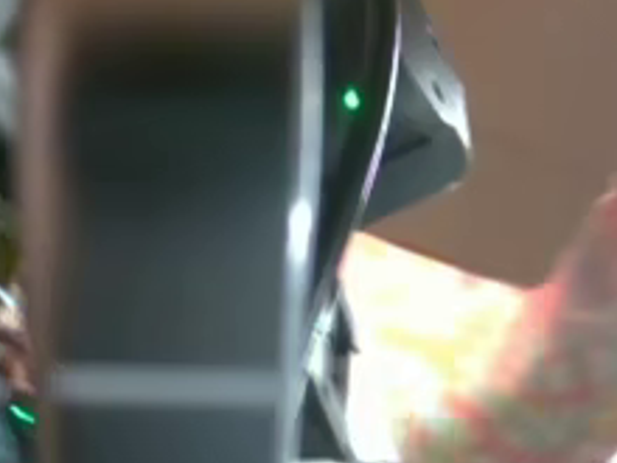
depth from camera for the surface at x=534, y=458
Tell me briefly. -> Its depth is about 312cm.
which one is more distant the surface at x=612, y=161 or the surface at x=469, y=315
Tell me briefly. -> The surface at x=469, y=315 is deeper.
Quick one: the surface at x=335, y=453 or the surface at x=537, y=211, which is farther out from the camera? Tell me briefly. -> Farther: the surface at x=537, y=211
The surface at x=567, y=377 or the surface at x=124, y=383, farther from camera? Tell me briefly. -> The surface at x=567, y=377, by depth.
